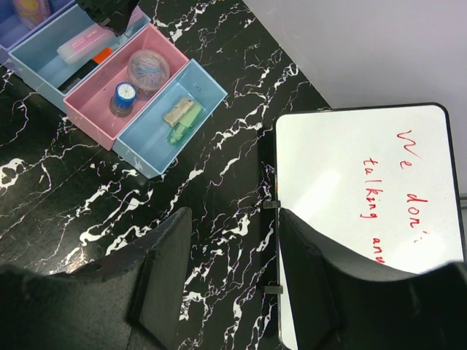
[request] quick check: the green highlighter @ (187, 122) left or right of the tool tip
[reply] left
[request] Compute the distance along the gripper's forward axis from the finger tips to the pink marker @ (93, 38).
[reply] about 0.340 metres
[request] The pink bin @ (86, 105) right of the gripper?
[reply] no
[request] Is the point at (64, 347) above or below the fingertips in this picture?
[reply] below
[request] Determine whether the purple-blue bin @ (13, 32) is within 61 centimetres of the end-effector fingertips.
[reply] yes
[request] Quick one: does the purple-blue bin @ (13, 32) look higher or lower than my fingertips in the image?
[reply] higher
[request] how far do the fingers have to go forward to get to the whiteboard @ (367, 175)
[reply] about 0.239 metres
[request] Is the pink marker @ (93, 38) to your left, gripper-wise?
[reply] yes
